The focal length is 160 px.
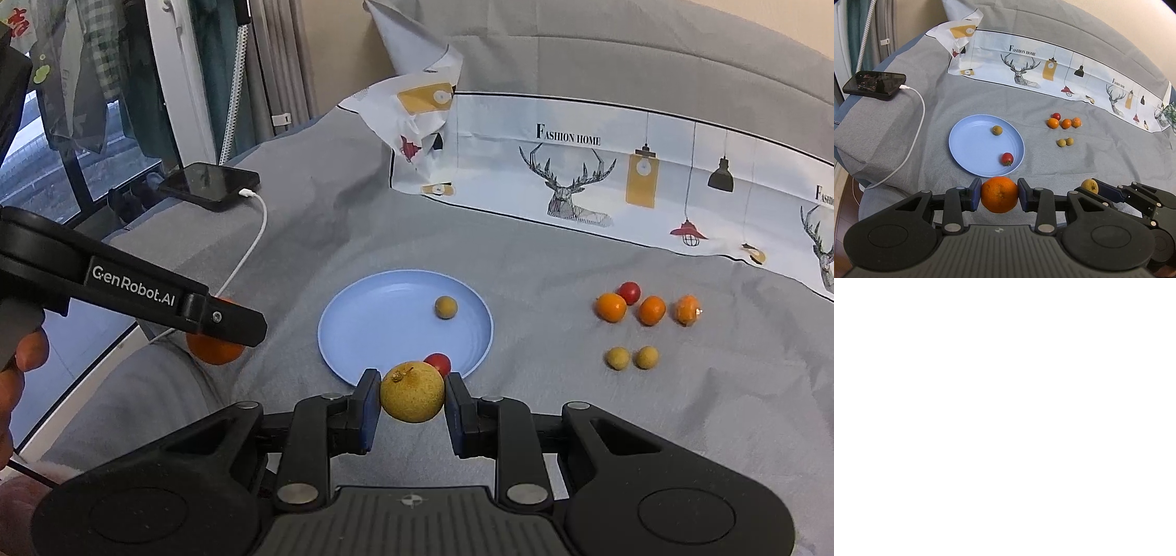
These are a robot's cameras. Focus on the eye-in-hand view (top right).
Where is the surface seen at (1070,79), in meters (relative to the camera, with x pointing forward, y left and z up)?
(0.705, -0.351, 0.321)

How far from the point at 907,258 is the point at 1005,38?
73.6 centimetres

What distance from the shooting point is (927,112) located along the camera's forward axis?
0.384 meters

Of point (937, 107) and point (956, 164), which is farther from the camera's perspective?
point (937, 107)

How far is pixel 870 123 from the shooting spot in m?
0.200

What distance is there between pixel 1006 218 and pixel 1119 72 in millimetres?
913

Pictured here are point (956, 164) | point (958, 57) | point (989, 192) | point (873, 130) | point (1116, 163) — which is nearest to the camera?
point (989, 192)

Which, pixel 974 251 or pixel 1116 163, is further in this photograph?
pixel 1116 163

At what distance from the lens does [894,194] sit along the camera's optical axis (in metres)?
0.228

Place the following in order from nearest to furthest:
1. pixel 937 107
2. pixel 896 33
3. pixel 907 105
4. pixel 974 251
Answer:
pixel 974 251, pixel 907 105, pixel 937 107, pixel 896 33

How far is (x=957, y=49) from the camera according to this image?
54.2 centimetres

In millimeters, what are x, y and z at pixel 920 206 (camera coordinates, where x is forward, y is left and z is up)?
(73, 43, -34)

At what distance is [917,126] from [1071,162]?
0.431 meters

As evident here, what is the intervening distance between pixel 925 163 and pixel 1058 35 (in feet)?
2.361

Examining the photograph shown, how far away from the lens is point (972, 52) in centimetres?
61.9

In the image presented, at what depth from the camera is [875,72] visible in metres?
0.246

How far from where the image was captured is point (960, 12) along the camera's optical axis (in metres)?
0.465

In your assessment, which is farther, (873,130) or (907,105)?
(907,105)

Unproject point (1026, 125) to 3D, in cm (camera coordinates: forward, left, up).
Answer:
(49.9, -8.1, 5.6)

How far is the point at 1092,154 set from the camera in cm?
48.1

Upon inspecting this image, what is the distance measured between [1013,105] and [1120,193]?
449 mm

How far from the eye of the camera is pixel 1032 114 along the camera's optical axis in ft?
1.762

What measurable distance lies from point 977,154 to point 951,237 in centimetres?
33.7
